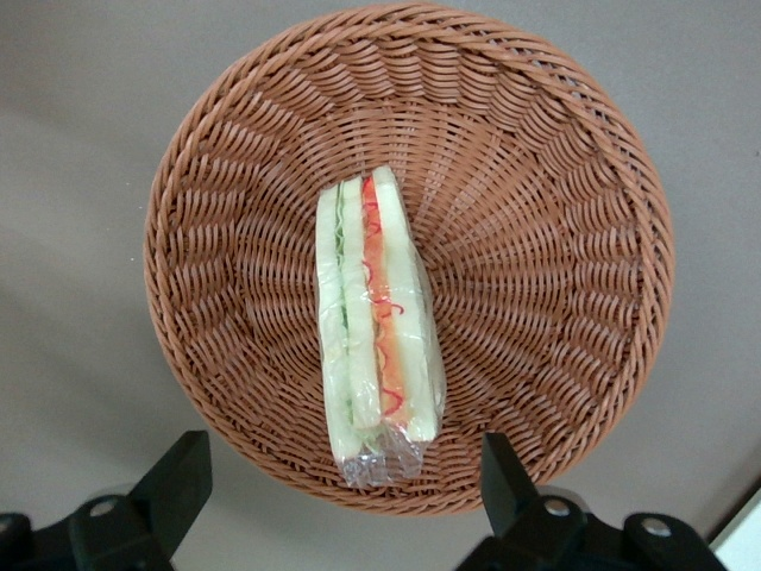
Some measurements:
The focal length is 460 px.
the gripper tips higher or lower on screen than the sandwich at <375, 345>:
Lower
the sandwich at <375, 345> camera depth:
211 mm
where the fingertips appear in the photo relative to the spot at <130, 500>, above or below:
Above
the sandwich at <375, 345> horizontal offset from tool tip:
Right: 9 mm
